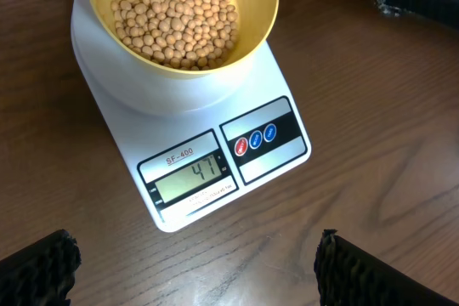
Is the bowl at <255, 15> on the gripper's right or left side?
Right, as far as I can tell.
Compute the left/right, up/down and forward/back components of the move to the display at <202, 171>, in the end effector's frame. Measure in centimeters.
Move the gripper 0.2 centimeters right, 4.1 centimeters down and 12.6 centimeters forward.
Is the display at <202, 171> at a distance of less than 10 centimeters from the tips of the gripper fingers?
No.
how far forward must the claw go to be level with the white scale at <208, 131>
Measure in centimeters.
14.0 centimeters.
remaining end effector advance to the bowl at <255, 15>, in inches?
Looks like 5.9 inches.
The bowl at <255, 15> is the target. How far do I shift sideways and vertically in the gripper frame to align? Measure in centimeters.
To center the bowl at <255, 15> on the tool axis, the gripper moves 3.9 centimeters right and 7.4 centimeters up.
